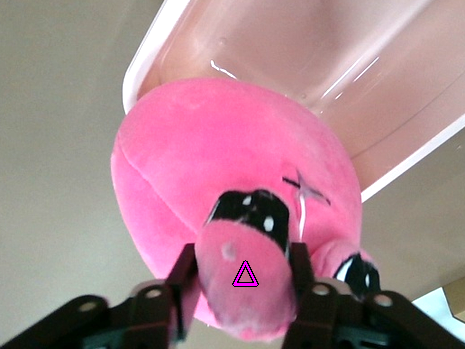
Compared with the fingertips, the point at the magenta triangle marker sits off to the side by 2 mm to the right.
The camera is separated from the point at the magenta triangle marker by 131 mm.
